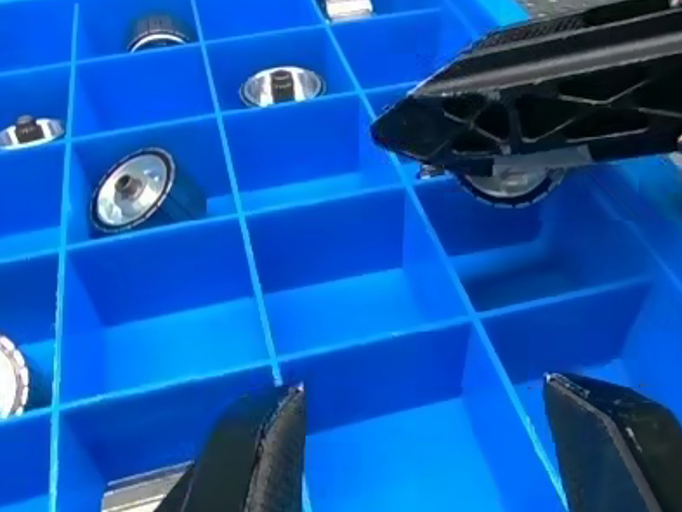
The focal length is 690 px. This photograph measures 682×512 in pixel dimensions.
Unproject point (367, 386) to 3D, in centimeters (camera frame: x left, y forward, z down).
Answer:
(-0.7, 17.8, 3.5)

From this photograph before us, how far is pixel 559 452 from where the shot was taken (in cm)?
9.9

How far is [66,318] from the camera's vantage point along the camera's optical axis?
0.18m

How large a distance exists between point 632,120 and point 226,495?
12.3 centimetres

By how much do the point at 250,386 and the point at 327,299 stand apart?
0.195ft

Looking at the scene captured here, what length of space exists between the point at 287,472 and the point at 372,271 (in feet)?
0.47

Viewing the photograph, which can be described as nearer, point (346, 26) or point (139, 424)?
point (139, 424)

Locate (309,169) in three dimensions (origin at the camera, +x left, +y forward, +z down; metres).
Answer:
(0.011, 0.255, -0.032)

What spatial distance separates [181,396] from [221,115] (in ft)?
0.35

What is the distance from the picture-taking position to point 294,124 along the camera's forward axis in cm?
24.3

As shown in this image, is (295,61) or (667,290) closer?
(667,290)

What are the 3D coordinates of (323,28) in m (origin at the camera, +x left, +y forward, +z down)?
(0.006, 0.270, -0.088)

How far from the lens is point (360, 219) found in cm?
21.0

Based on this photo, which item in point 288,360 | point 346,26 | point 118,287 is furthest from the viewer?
point 346,26

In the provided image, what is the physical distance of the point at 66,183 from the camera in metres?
0.21

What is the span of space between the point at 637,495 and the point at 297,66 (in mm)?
232

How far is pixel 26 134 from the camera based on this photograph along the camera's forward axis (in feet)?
0.82

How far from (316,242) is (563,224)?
7.8 centimetres

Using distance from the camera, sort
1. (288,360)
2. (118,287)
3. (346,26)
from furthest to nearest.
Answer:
(346,26), (118,287), (288,360)

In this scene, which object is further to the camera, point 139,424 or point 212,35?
point 212,35

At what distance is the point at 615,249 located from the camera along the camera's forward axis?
0.19 meters

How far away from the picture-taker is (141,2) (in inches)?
11.95

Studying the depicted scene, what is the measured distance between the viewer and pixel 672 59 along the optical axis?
0.454ft
